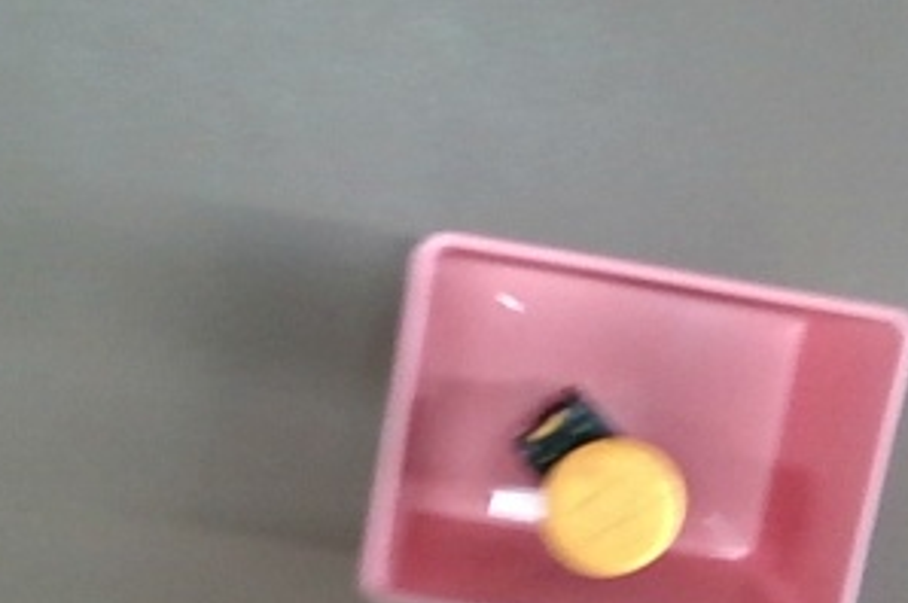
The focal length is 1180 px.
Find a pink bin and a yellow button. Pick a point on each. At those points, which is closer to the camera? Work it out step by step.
Pink bin: pixel (769, 388), depth ~ 40.8 cm
Yellow button: pixel (613, 494), depth ~ 32.9 cm
Compare the depths: 32.9 < 40.8
Closer: yellow button
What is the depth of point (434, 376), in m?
0.402
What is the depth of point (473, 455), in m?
0.408
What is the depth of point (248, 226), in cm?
39.2
